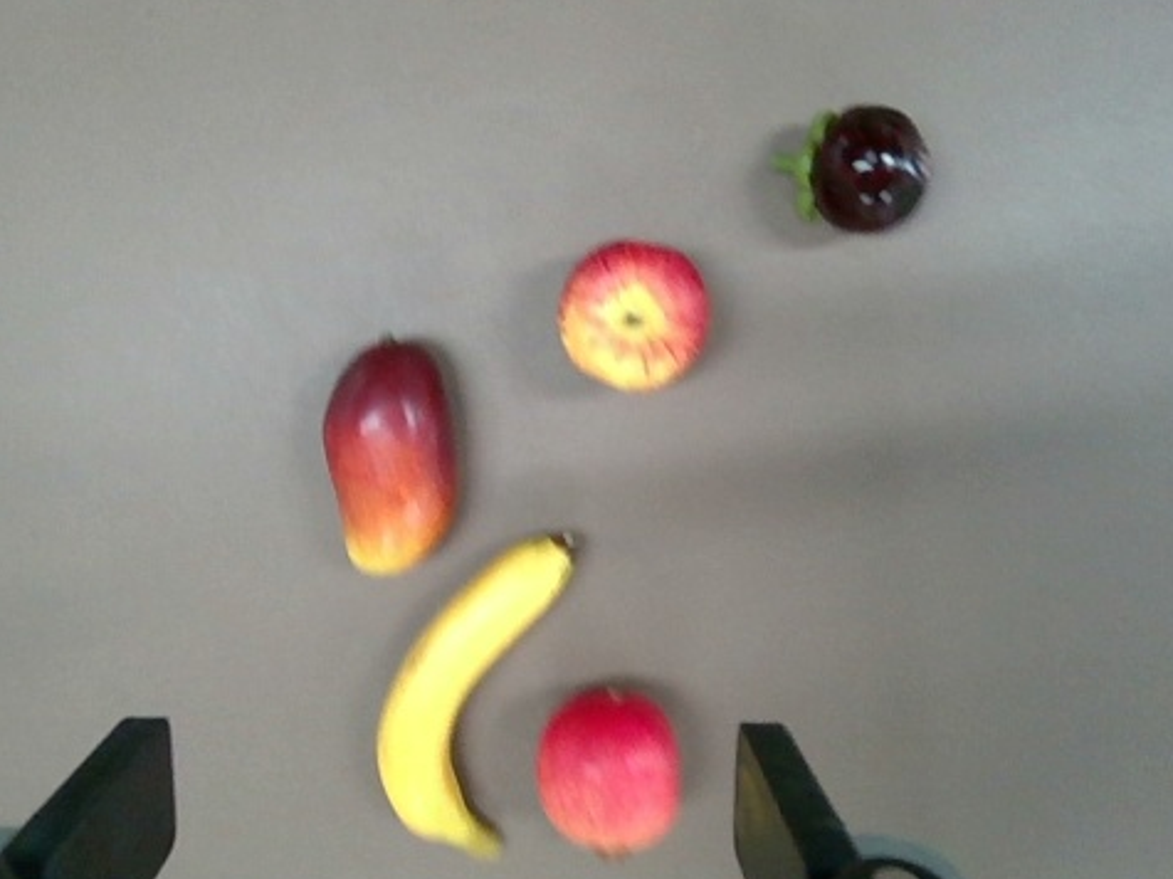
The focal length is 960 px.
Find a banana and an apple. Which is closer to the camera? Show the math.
Banana: pixel (524, 579), depth ≈ 50.2 cm
Apple: pixel (635, 299), depth ≈ 45.4 cm
Depths: 45.4 < 50.2
Closer: apple
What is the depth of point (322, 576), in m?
0.546
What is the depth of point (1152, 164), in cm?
48.8
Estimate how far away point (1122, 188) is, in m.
0.491
